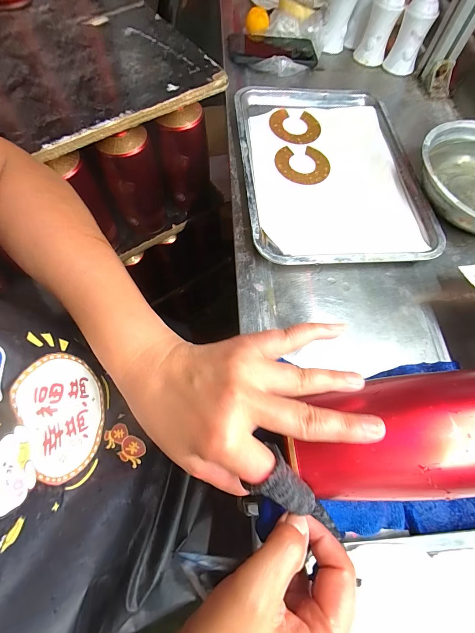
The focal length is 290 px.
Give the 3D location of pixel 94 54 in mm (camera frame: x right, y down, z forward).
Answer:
(-197, -361, 402)

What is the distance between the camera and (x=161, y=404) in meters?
0.18

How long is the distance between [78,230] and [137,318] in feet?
0.30

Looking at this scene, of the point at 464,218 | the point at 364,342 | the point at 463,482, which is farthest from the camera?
the point at 464,218

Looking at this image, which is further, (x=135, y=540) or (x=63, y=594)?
(x=135, y=540)

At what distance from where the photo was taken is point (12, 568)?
15.8cm

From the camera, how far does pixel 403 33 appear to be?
0.54 meters

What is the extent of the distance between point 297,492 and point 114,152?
44.9 centimetres

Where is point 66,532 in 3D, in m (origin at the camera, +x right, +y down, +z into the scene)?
(-0.107, 0.135, 0.182)

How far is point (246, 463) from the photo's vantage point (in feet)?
0.54

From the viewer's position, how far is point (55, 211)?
0.23 meters

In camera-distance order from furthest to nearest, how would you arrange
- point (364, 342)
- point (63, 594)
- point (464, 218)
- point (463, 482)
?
point (464, 218) > point (364, 342) > point (463, 482) > point (63, 594)

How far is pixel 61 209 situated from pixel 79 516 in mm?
224

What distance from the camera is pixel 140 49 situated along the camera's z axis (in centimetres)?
42.0

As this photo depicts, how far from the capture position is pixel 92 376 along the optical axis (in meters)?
0.24

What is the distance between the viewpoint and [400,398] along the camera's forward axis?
0.21 meters

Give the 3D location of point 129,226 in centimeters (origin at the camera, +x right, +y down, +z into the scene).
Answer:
(-19.4, -16.2, 52.4)

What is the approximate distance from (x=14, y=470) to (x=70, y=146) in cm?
33.6

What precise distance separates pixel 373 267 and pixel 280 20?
53.9 centimetres

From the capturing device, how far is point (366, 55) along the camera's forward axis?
0.58 metres

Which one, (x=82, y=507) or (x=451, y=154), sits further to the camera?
(x=451, y=154)

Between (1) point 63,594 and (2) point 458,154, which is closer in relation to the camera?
(1) point 63,594

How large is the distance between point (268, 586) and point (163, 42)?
0.61 m
